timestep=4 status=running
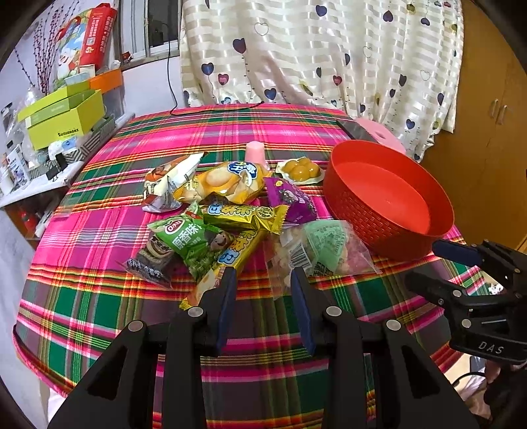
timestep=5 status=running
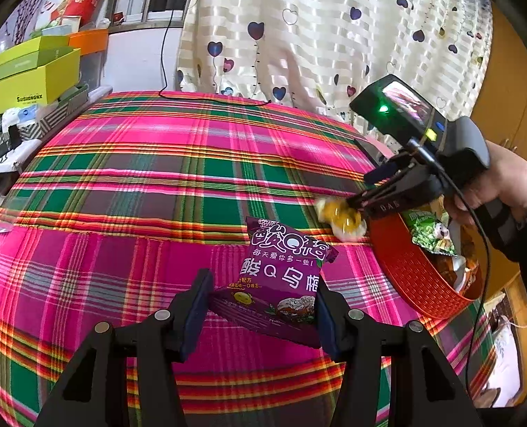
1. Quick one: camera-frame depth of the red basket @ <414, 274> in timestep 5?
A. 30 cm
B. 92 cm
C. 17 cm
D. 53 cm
C. 17 cm
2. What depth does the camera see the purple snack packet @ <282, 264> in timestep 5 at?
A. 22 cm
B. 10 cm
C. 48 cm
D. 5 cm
B. 10 cm
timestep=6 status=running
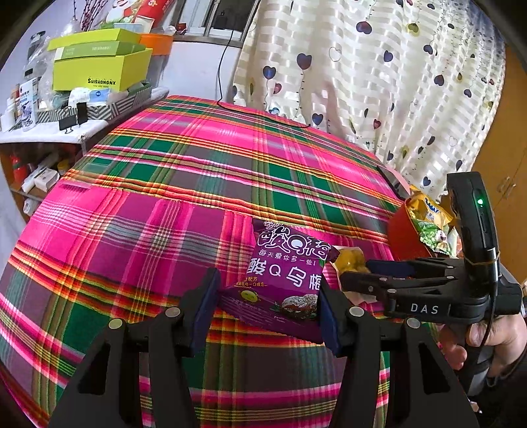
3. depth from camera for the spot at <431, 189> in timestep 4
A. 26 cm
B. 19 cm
A. 26 cm
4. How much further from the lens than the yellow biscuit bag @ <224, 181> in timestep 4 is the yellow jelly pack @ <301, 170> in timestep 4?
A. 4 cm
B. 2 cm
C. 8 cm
C. 8 cm
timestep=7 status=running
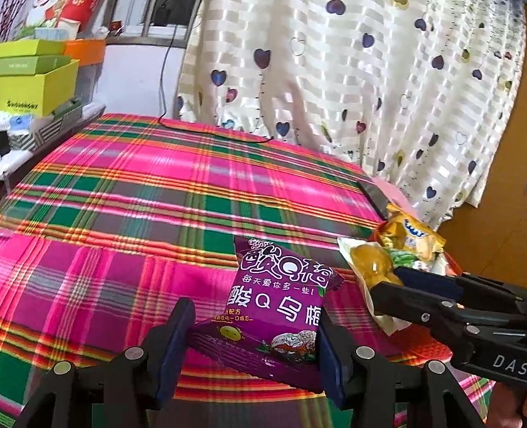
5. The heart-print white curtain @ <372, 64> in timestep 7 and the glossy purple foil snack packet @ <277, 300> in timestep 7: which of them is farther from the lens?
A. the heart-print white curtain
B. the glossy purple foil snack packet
A. the heart-print white curtain
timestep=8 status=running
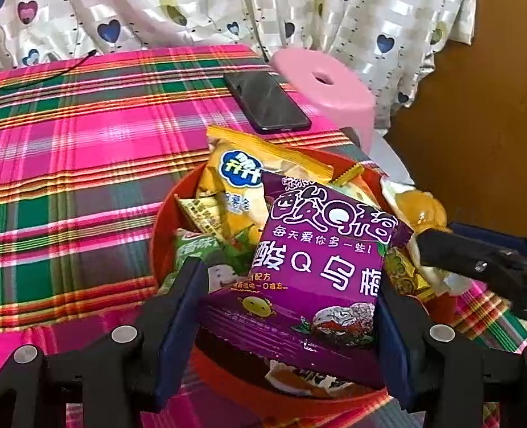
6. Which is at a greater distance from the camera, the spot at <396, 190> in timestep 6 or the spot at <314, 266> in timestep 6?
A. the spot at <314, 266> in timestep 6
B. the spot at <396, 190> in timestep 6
B. the spot at <396, 190> in timestep 6
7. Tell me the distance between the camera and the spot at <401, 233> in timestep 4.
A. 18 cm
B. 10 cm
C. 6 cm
A. 18 cm
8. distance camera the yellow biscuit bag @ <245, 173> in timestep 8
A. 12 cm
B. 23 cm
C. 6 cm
B. 23 cm
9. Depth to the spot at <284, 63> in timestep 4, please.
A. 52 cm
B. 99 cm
A. 52 cm
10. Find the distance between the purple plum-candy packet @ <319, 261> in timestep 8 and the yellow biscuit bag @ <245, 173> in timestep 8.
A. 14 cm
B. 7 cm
A. 14 cm
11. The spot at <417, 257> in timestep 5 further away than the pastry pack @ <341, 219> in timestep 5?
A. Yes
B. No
B. No
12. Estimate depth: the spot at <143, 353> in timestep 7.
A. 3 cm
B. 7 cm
B. 7 cm
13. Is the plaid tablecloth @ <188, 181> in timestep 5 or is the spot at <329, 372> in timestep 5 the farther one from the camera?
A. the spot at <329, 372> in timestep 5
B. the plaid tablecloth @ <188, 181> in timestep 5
B. the plaid tablecloth @ <188, 181> in timestep 5
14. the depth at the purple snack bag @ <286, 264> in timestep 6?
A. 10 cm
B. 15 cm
A. 10 cm
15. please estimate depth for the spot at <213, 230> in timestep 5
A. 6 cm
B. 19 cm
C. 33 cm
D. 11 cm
B. 19 cm
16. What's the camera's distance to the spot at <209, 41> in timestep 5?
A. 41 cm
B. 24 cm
A. 41 cm
